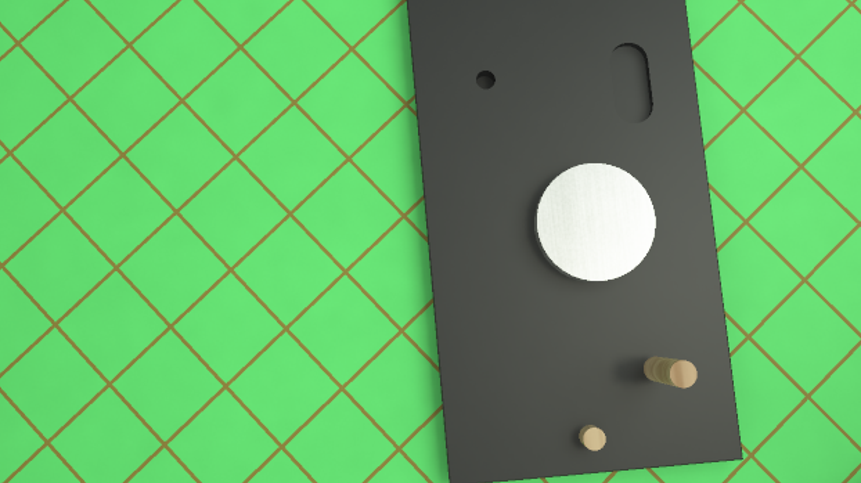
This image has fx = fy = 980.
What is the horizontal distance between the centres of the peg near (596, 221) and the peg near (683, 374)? 0.048 m
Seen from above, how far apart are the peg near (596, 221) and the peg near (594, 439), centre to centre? 0.064 m
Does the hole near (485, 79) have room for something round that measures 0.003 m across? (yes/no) yes
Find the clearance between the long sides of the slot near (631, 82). 0.012 m
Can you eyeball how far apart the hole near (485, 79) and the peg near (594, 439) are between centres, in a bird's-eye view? 0.113 m
